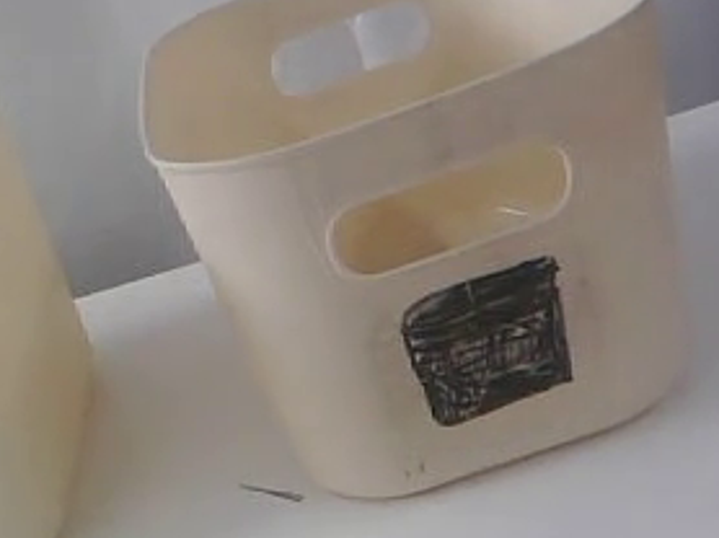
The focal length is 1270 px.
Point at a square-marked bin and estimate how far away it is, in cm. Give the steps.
Position in the image: (438, 347)
Edges: (213, 280), (665, 130)
Apparent size = √((665 − 213)² + (280 − 130)²) = 476 px
Real size ≈ 13.7 cm
Depth = focal length × real size / apparent size = 1270 × 13.7 / 476 = 36.6 cm
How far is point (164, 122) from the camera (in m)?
0.445
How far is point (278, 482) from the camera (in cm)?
45.8
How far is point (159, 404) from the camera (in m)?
0.544
